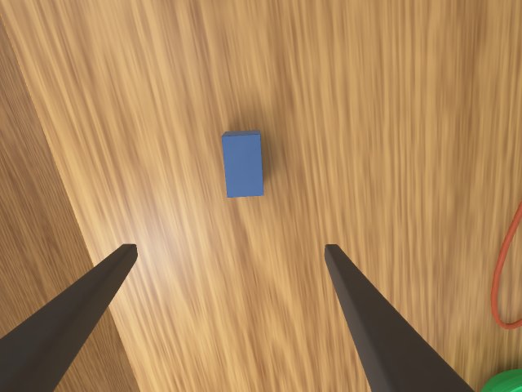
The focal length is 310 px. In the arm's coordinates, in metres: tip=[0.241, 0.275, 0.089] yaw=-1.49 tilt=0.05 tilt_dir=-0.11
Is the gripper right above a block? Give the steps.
Block: at (243, 163)
Where the gripper would land: (242, 176)
Error right in the image ≈ 0.002 m
Error up in the image ≈ 0.010 m
Image right, in the arm's axes = (cos(yaw), sin(yaw)) = (cos(-1.49), sin(-1.49)) = (0.081, -0.997)
Image up, in the arm's axes = (-sin(yaw), cos(yaw)) = (0.997, 0.081)
Move = error right · image right + error up · image up = 0.002 · (0.081, -0.997) + 0.010 · (0.997, 0.081) = (0.010, -0.001) m
Goal = tip + move = (0.241, 0.275) + (0.010, -0.001) = (0.251, 0.274) m
Distance to move = √(0.010² + (-0.001)²) = 0.010 m
Lined up (within 0.02 m)? 0.010 < 0.02, so yes
